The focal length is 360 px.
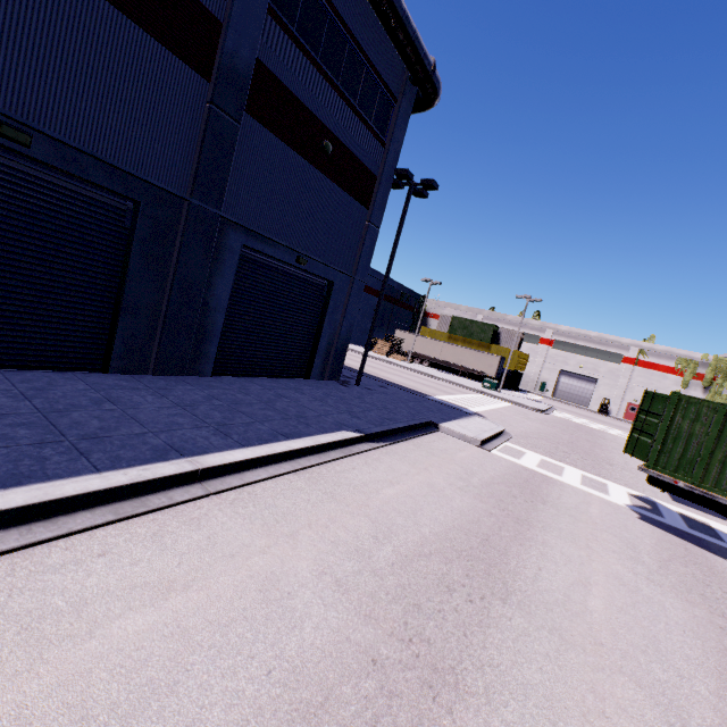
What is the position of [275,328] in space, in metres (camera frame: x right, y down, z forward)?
(-3.43, -1.35, 14.16)

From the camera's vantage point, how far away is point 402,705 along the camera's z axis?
3240 mm

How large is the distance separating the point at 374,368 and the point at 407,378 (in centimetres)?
287

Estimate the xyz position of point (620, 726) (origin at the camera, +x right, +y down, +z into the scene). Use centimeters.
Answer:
(257, 362, 363)

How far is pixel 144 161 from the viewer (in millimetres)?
8789

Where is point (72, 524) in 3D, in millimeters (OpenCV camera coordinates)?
(-3369, 1859, 4203)

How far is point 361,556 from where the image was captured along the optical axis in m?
5.19

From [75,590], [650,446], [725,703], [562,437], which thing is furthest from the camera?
[562,437]

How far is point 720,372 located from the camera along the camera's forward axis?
45.8m

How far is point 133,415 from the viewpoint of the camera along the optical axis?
23.6 feet

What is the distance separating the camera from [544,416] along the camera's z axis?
1153 inches

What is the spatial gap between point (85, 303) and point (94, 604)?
25.9 feet

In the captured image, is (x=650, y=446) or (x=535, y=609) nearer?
(x=535, y=609)

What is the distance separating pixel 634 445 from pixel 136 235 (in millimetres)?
14503

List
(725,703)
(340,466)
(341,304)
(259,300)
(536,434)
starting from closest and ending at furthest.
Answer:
(725,703) → (340,466) → (259,300) → (341,304) → (536,434)

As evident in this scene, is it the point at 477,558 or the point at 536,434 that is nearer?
the point at 477,558

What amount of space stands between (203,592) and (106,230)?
28.9ft

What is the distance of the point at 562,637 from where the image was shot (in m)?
4.65

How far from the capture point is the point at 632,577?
672 centimetres

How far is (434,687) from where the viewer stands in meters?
3.49

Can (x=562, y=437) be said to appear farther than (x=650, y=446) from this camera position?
Yes

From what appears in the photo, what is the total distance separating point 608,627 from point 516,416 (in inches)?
814

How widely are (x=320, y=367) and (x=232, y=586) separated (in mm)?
12795
